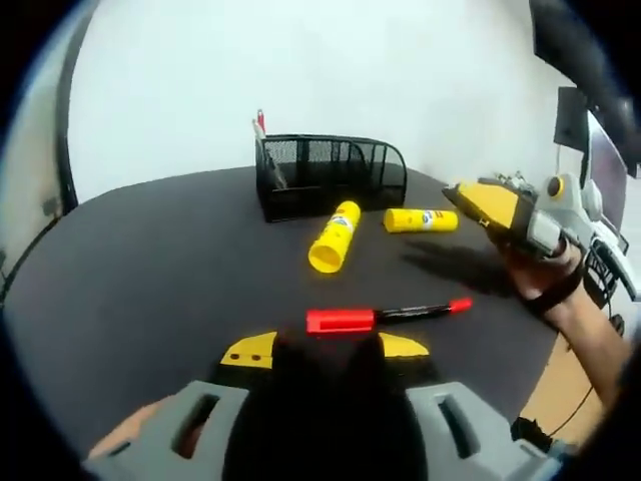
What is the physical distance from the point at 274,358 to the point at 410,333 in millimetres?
100

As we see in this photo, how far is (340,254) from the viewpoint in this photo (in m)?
0.180

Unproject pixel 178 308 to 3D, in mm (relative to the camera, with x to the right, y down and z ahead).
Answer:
(-115, 54, 133)

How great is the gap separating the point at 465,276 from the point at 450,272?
0.78 inches

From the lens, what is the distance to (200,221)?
0.844 feet

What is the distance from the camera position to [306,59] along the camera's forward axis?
45.5 cm

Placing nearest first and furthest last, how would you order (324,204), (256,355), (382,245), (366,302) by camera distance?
(256,355), (366,302), (382,245), (324,204)

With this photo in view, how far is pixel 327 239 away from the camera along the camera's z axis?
0.613 ft

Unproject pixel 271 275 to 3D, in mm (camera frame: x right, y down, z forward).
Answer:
(-46, 31, 181)

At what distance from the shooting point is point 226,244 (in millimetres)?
218

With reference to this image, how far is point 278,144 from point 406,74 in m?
0.653

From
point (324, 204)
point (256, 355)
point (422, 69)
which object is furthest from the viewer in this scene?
point (422, 69)

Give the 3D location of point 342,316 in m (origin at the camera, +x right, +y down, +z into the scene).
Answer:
(0.012, 0.050, 0.134)

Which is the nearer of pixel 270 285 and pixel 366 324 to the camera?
pixel 366 324

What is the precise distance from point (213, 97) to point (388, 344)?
2.103 ft

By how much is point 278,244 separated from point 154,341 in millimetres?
158

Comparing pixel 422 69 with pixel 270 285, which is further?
pixel 422 69

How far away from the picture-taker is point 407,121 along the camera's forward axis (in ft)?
2.215

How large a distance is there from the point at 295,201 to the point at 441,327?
8.67 inches

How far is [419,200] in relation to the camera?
0.391 m

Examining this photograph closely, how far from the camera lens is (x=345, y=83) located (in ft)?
1.758

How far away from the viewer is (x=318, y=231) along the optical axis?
0.254 meters

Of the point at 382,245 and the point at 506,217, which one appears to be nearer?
the point at 506,217
